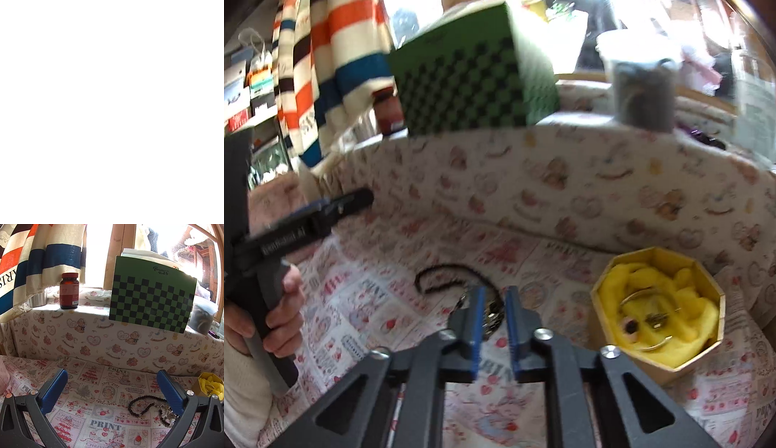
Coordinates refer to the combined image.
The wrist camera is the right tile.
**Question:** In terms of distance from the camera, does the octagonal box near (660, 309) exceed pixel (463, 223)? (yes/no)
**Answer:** no

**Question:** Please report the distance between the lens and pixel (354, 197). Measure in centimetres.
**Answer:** about 13.9 centimetres

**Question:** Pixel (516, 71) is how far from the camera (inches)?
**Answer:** about 6.3 inches

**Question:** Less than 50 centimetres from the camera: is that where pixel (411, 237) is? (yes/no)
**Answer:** yes

